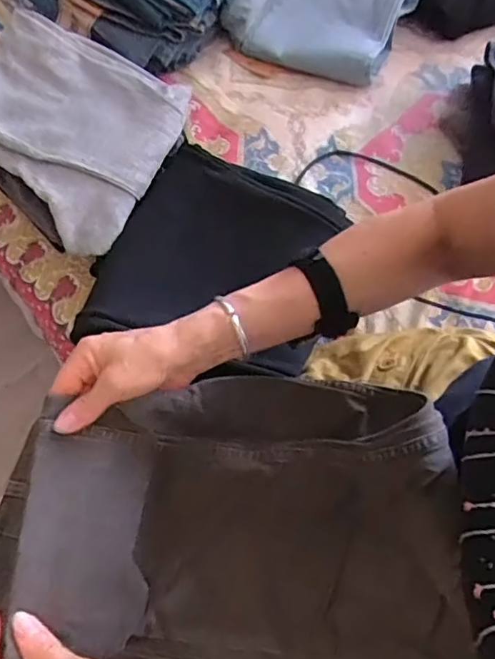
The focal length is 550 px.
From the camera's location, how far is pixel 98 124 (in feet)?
1.957

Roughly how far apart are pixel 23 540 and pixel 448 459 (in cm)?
29.8

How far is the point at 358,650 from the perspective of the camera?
16.88 inches

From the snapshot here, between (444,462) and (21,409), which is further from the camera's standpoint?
(21,409)

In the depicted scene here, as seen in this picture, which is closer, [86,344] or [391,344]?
[86,344]

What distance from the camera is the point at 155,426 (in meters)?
0.537

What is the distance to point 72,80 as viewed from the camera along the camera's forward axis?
0.619 metres

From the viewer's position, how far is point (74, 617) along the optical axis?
38.4 centimetres

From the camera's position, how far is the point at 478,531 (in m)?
0.317

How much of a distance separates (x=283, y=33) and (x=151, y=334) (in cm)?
59.2

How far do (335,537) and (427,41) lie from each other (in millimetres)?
714

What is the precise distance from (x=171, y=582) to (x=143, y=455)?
0.105 metres

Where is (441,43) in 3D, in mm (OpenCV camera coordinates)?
(286, -423, 792)

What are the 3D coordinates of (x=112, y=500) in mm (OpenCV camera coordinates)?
(-102, 128, 421)

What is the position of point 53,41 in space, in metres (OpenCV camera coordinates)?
(-0.229, -0.342, 0.621)

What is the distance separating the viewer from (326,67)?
78.2cm

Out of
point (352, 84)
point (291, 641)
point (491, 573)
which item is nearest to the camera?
point (491, 573)

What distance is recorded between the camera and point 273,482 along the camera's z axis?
0.469 m

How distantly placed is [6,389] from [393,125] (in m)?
0.847

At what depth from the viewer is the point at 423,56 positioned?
78.9 cm

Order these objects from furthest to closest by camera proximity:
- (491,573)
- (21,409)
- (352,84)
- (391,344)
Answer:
(21,409) > (352,84) > (391,344) > (491,573)

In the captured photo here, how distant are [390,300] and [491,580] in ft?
0.674

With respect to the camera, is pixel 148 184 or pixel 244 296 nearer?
pixel 244 296
